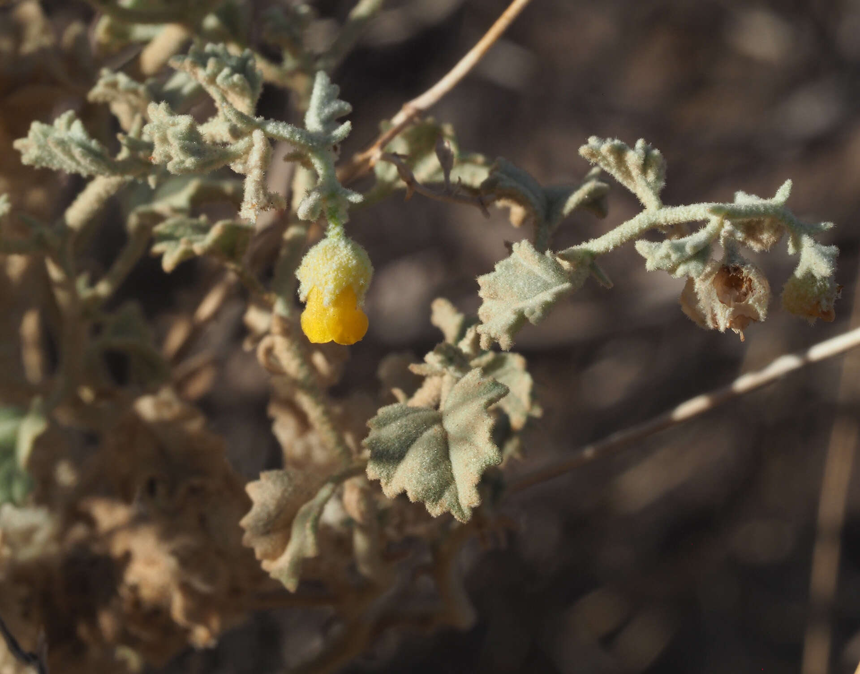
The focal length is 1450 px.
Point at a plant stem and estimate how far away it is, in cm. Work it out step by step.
Location: (643, 226)
Opposite edges: (559, 255), (717, 203)
Size in pixels = sqrt((717 - 559)**2 + (255 - 203)**2) = 166 px
Real size ~ 1.9 cm
Distance = focal length * real size / size in pixels = 1450 * 1.9 / 166 = 16.6 cm
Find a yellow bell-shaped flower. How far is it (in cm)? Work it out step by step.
Location: (334, 290)
Opposite edges: (332, 341), (338, 232)
Size in pixels = sqrt((338 - 332)**2 + (341 - 232)**2) = 109 px
Real size ~ 1.2 cm
Distance = focal length * real size / size in pixels = 1450 * 1.2 / 109 = 16.0 cm
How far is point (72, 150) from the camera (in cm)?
17.5
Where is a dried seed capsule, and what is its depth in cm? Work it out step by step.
Location: (728, 296)
Opposite edges: (681, 305), (770, 287)
Size in pixels = sqrt((770 - 681)**2 + (305 - 287)**2) = 91 px
Real size ~ 1.0 cm
Distance = focal length * real size / size in pixels = 1450 * 1.0 / 91 = 15.9 cm
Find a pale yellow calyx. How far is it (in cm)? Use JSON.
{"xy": [334, 270], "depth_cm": 15.7}
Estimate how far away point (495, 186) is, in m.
0.179
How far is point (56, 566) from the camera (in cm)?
21.4
